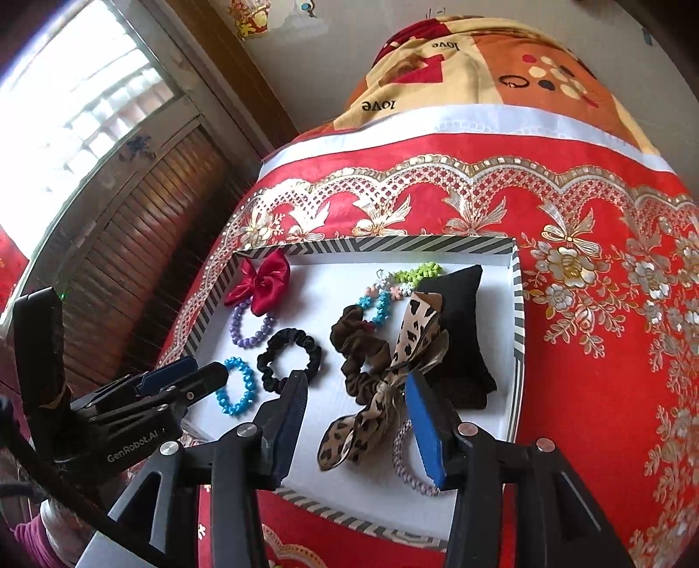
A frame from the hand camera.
Input: Give the depth of the surface at (x=399, y=258) relative to the camera. Report lengths in inches.
Output: 10 in.
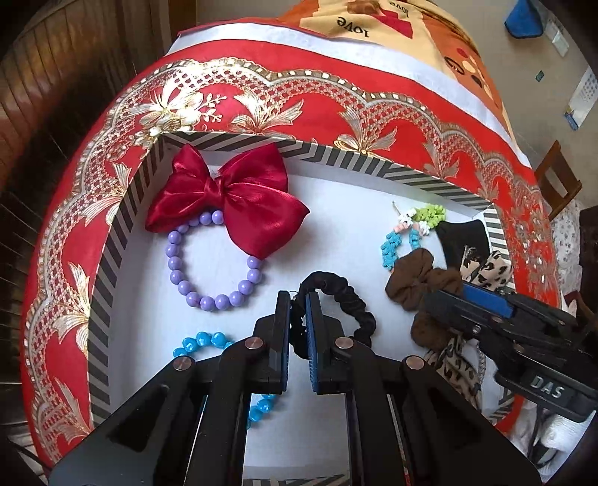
Input: Give the depth of the surface at (x=401, y=270) relative to the camera. Report lengths in inches.
Output: 6 in.
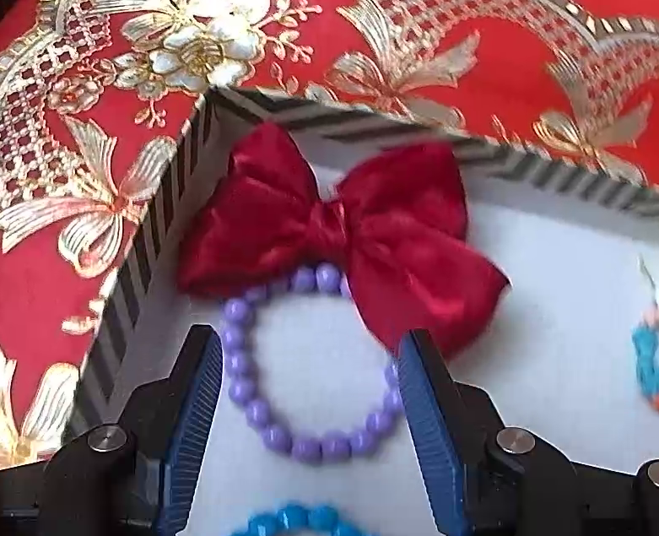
Input: Give the depth of the surface at (x=302, y=121) relative to the camera. Report lengths in inches.
Output: 7 in.
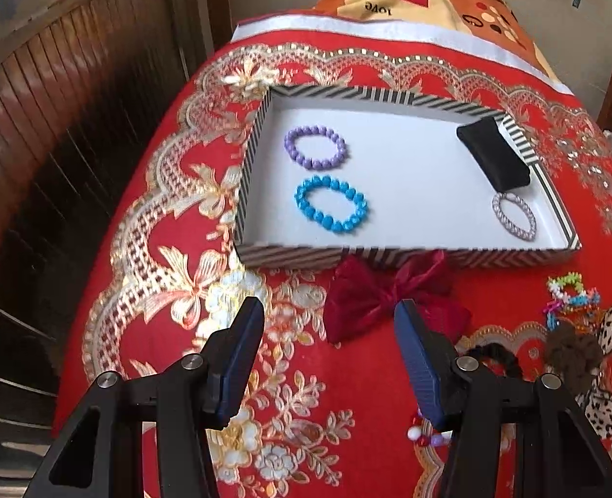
Input: Give the depth of the surface at (x=174, y=191) relative to the camera. Report lengths in inches.
Output: 11 in.
